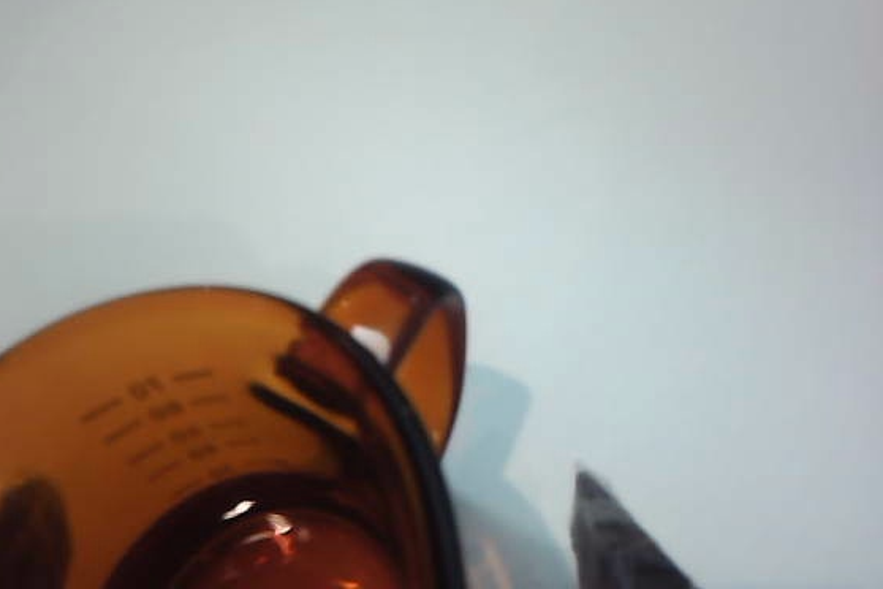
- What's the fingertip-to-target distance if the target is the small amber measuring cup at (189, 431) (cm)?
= 1.9
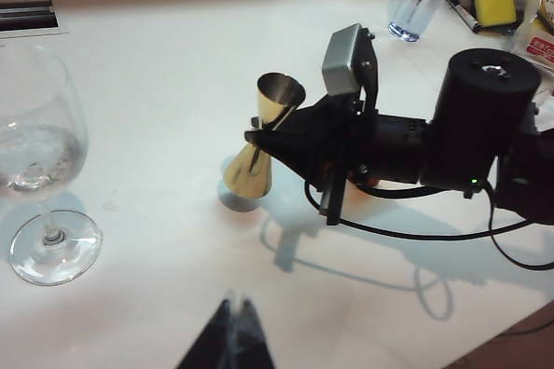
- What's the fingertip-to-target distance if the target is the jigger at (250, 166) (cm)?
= 32.5
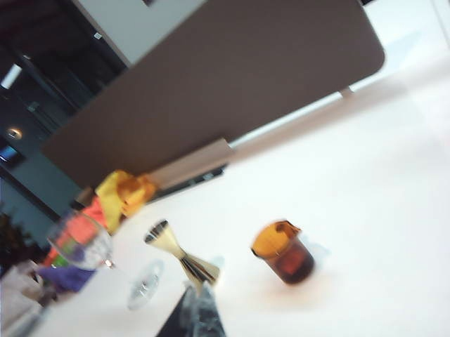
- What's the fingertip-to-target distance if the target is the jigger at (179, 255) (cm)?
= 40.3
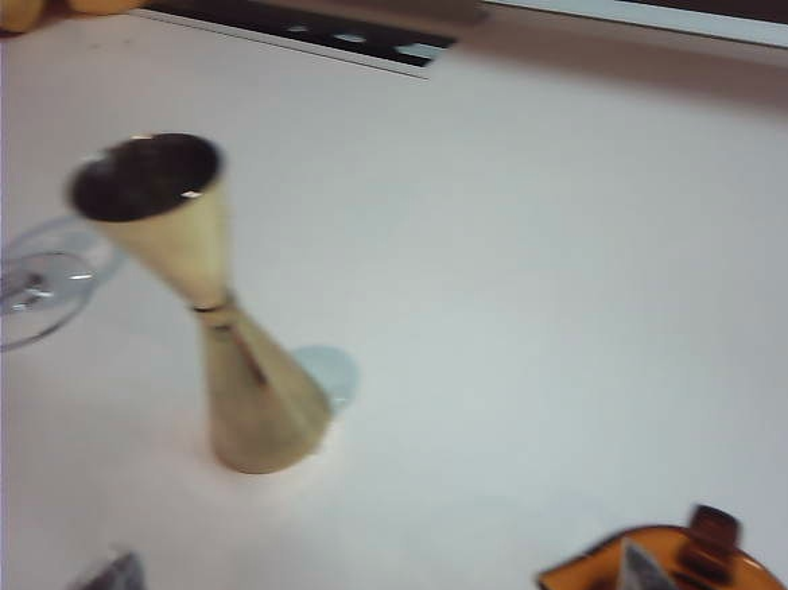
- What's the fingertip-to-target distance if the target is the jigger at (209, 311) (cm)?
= 13.6
